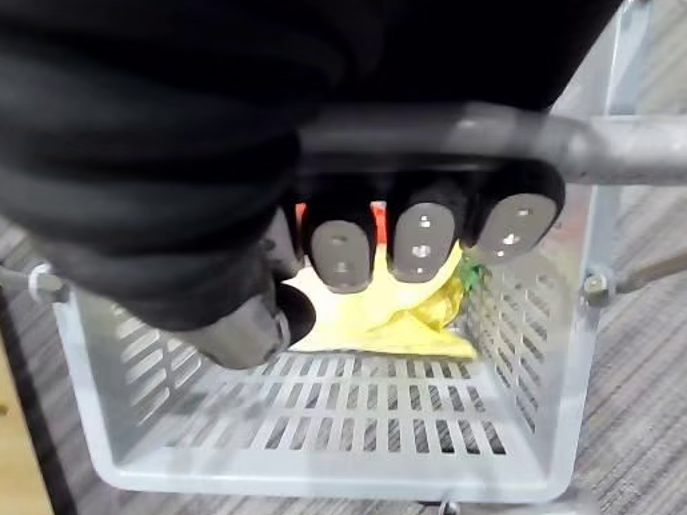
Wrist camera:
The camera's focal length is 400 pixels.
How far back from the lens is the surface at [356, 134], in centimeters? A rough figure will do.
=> Roughly 8 cm
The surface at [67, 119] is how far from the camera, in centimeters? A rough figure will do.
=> Roughly 5 cm
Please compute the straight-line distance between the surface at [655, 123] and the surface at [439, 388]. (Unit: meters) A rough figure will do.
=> Roughly 0.27 m
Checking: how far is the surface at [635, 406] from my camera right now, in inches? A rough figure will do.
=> Roughly 22 in
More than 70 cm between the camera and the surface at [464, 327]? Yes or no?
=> No
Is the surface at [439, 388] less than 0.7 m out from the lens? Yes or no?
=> Yes
